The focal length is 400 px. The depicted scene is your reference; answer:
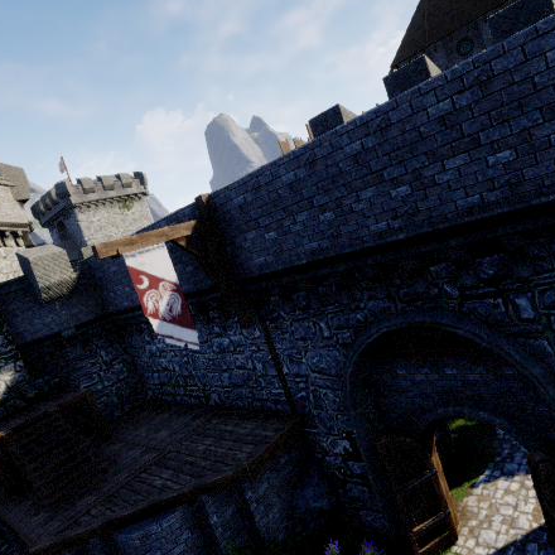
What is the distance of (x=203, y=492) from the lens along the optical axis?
10.6 metres

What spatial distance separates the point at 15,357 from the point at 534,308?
1833cm

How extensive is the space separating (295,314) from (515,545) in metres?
7.98

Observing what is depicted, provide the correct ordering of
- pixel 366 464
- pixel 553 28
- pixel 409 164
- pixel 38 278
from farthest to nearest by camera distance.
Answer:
1. pixel 38 278
2. pixel 366 464
3. pixel 409 164
4. pixel 553 28

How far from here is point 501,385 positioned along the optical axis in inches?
353

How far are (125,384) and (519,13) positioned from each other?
19.5m

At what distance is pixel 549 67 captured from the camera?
5.47 metres

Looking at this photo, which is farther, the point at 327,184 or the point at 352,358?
the point at 352,358

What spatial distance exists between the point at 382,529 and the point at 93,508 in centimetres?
786

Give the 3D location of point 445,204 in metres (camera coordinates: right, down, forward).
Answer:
(3.11, -1.34, 7.11)

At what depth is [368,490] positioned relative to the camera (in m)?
11.5

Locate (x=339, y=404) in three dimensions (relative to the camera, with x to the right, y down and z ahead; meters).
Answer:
(1.77, 3.44, 11.23)

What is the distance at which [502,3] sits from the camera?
26.7m

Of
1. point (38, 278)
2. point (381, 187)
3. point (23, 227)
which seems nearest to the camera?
point (381, 187)

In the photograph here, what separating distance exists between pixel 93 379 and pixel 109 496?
7297 mm

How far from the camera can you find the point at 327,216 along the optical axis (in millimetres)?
8960

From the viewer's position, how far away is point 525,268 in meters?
6.85

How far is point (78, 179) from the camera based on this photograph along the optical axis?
51243mm

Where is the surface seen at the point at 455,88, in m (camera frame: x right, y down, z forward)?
(3.02, -3.18, 6.39)

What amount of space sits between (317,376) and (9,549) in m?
12.8

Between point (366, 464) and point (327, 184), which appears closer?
point (327, 184)

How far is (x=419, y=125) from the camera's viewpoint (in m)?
6.98

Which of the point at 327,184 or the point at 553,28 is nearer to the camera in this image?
the point at 553,28
